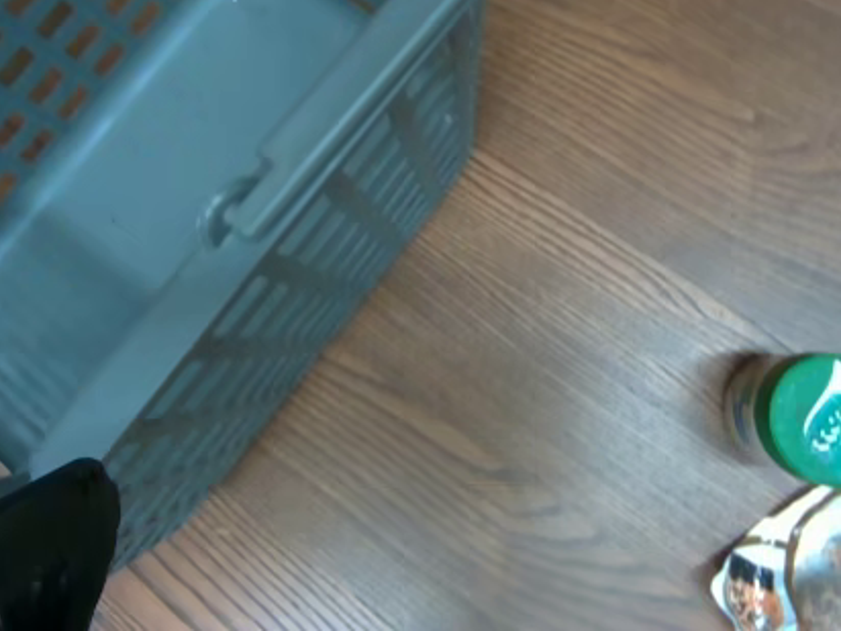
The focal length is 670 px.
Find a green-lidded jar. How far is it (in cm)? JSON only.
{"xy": [811, 405], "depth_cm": 32.3}
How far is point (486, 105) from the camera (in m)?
0.457
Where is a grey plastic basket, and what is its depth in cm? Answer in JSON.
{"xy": [145, 90], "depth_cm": 44.4}
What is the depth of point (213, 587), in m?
0.421
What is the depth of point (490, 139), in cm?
45.3
